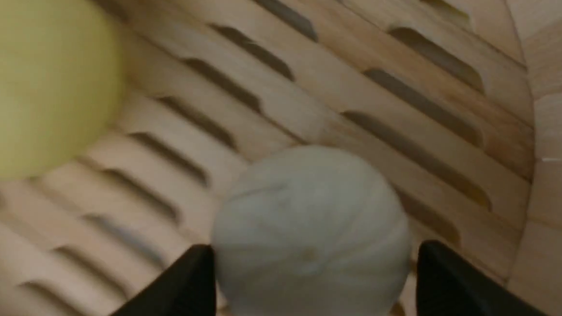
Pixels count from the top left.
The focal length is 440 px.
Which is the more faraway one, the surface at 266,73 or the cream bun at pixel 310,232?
the surface at 266,73
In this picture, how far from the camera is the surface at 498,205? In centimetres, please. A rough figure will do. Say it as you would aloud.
fifteen centimetres
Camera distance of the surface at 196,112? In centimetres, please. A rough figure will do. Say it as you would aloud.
fifteen centimetres
